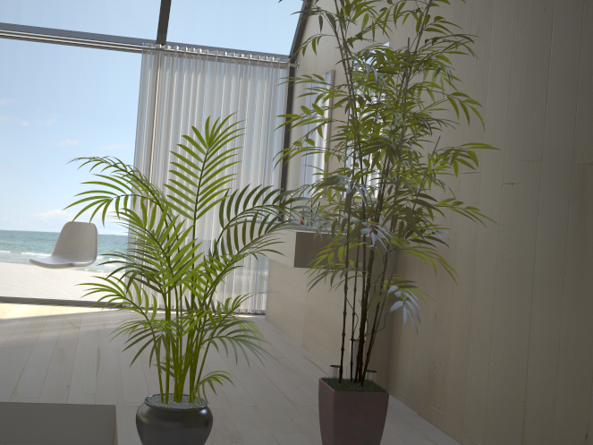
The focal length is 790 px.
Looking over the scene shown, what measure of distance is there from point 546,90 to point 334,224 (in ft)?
2.83

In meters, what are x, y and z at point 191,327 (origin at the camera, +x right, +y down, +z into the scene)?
(-0.34, 0.34, 2.59)

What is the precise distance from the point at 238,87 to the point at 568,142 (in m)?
3.99

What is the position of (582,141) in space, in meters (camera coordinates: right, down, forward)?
(0.90, -0.26, 2.55)

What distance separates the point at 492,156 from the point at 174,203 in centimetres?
353

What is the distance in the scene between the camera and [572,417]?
2.51 meters

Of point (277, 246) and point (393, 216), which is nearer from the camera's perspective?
point (393, 216)

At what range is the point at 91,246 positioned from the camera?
5798mm

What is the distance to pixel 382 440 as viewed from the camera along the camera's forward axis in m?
3.17

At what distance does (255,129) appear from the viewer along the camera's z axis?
6388mm

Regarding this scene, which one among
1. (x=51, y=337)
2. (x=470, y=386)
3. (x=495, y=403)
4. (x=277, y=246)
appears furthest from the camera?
(x=51, y=337)

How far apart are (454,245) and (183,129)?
3343 mm

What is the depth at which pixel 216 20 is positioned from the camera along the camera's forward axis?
53.7 ft

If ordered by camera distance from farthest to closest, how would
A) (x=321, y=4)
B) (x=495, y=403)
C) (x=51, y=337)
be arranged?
1. (x=321, y=4)
2. (x=51, y=337)
3. (x=495, y=403)

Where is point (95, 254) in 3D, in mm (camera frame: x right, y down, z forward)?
(-1481, 237, 5761)

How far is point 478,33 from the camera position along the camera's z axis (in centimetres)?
331

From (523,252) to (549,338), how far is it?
0.34 m

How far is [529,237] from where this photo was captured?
111 inches

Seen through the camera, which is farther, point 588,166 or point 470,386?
point 470,386

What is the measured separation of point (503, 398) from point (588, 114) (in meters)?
1.07

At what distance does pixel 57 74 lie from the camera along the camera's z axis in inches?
624

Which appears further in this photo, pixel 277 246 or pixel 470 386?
pixel 277 246

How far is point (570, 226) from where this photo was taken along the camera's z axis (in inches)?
102
